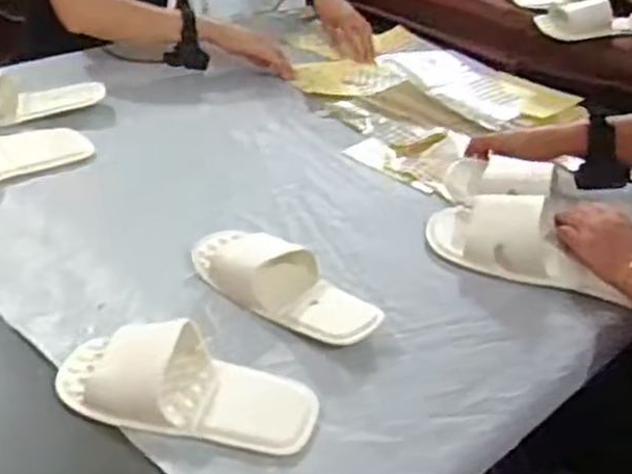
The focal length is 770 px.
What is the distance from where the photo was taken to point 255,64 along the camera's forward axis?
1217mm

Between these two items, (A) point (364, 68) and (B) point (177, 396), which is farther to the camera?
(A) point (364, 68)

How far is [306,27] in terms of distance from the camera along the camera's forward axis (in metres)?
1.34

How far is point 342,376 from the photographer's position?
72.7cm

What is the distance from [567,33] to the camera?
1.17m

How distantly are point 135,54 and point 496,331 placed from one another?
2.324 ft

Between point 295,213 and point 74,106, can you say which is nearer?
point 295,213

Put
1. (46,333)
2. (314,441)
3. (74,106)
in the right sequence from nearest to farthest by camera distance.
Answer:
(314,441), (46,333), (74,106)

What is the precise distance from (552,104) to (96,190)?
66.8 centimetres

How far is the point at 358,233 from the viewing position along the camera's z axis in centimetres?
90.9

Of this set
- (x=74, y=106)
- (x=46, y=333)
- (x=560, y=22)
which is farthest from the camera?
(x=560, y=22)

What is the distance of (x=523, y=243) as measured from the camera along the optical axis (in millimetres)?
839

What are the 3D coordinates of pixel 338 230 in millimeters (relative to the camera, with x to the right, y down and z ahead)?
(27, -8, 914)

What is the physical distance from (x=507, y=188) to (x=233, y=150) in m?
0.37

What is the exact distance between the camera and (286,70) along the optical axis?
48.80 inches

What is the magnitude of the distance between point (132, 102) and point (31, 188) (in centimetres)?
23.0

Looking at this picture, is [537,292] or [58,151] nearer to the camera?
[537,292]

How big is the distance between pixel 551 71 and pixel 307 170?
17.98 inches

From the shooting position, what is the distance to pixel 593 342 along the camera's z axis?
0.79 m

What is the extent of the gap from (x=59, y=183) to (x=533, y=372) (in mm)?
595

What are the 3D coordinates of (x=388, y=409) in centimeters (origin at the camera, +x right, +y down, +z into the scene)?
(6.6, 15.6, 69.9)

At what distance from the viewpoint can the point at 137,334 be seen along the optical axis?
684 millimetres

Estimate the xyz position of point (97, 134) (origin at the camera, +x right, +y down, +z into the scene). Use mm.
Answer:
(-289, -136, 1045)
